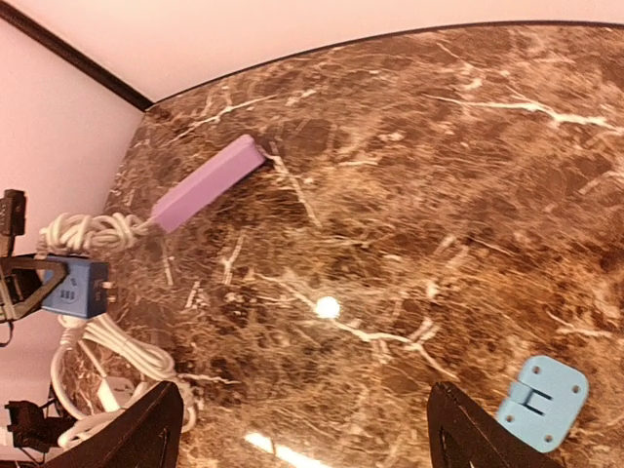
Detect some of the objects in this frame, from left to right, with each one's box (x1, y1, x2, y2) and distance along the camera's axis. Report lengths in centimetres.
- white coiled cable: [39, 213, 153, 254]; 30.7 cm
- white coiled cable: [51, 314, 197, 449]; 35.6 cm
- purple rectangular block: [151, 135, 265, 233]; 39.5 cm
- light blue plastic block: [496, 356, 589, 452]; 17.5 cm

